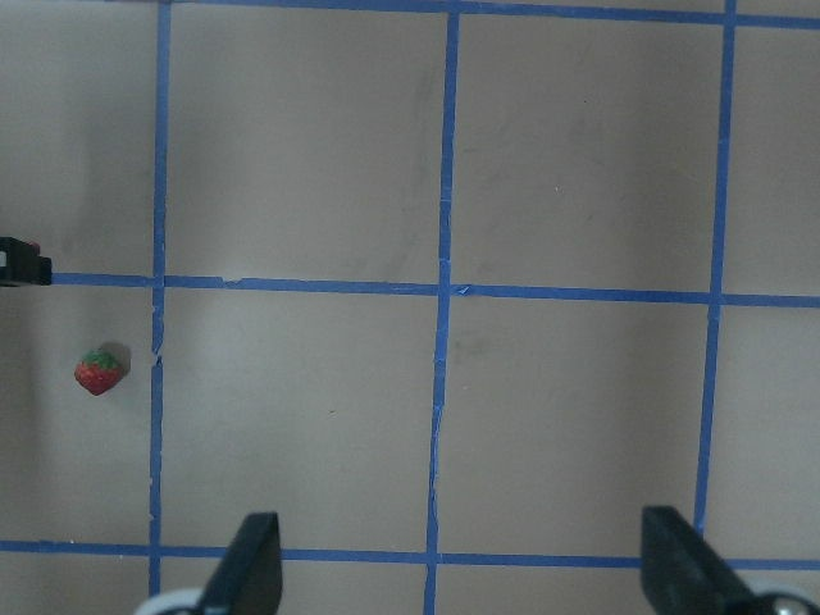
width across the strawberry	3 centimeters.
